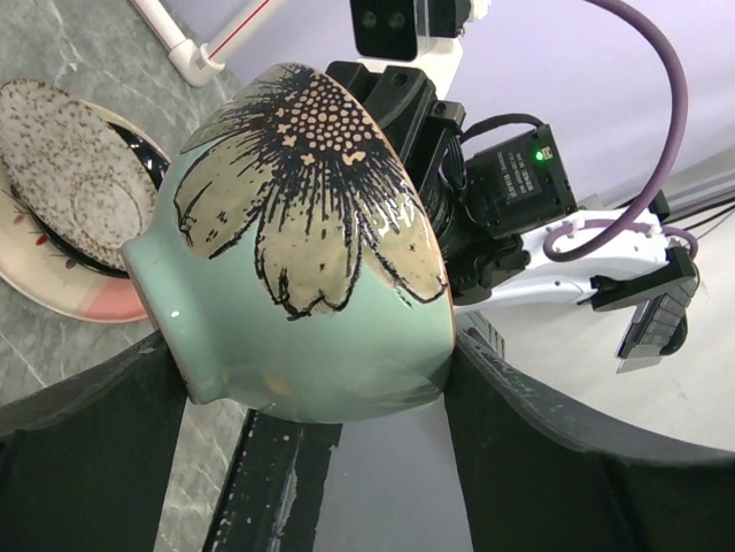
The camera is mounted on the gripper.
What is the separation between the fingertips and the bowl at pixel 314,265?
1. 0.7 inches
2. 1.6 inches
2

